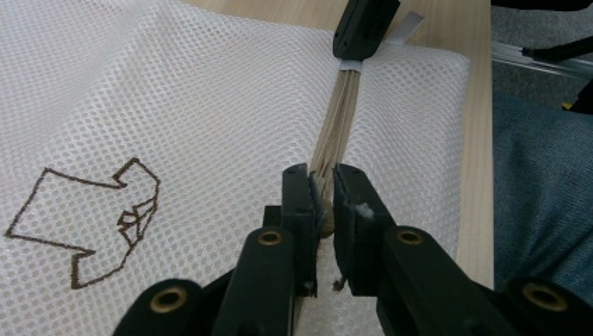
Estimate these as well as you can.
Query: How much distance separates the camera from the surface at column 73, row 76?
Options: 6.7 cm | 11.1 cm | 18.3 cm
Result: 18.3 cm
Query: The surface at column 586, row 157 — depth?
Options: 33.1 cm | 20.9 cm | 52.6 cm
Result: 20.9 cm
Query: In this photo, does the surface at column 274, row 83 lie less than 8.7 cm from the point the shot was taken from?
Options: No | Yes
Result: No
